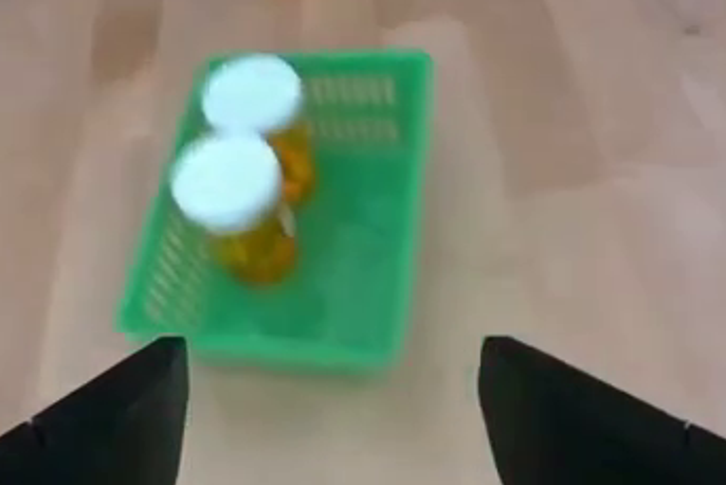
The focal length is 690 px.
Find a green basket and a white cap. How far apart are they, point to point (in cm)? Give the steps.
Green basket: pixel (318, 322), depth ≈ 31.4 cm
White cap: pixel (225, 174), depth ≈ 28.6 cm
Difference in the image plane ≈ 7.7 cm
Depth difference = 31.4 - 28.6 = 2.8 cm
Distance = sqrt(difference in the image plane^2 + depth difference^2) = sqrt(7.7^2 + 2.8^2) = 8.2 cm
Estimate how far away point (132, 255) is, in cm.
36.0
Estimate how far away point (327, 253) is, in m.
0.334
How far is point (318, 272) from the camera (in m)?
0.329
